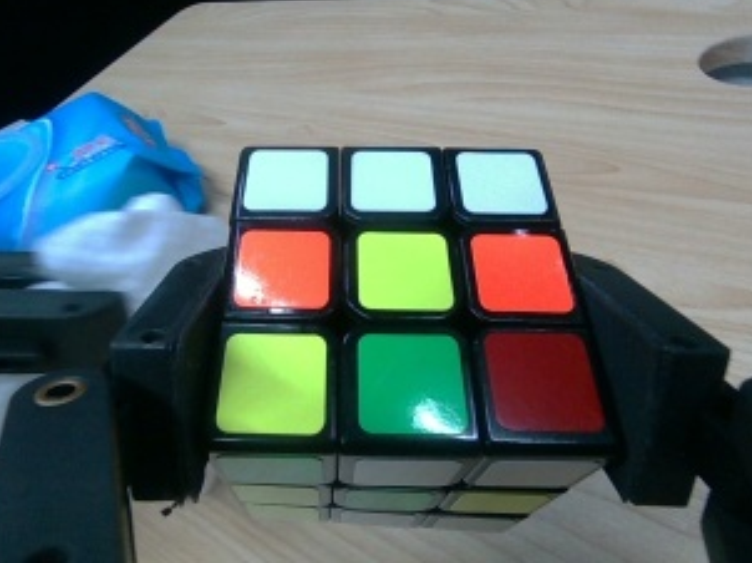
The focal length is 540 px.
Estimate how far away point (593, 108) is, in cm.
30.0
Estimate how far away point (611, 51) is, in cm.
32.9
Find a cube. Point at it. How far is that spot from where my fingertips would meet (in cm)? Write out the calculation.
Where the fingertips would meet: at (377, 305), depth ≈ 11.2 cm
Cube: at (404, 292), depth ≈ 8.9 cm
Forward = object depth - fingertip depth = 8.9 - 11.2 = -2.3 cm
Right of the fingertips ≈ 0.3 cm
Down from the fingertips ≈ -0.4 cm
Total distance = √(forward² + right² + down²) = √((-2.3)² + 0.3² + (-0.4)²) = 2.4 cm
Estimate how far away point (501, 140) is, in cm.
30.3
